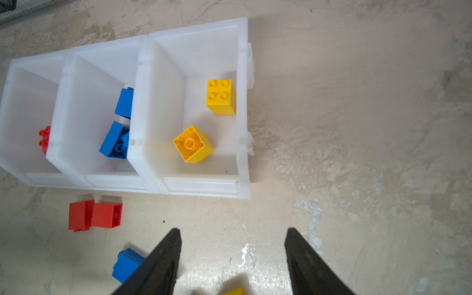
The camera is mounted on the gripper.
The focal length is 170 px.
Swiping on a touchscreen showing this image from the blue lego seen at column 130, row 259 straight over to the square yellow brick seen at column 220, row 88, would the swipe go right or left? right
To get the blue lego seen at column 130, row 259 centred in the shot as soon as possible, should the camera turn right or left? left
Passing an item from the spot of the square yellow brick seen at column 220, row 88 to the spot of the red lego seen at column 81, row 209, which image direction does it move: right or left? left
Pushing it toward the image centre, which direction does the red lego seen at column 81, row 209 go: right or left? right
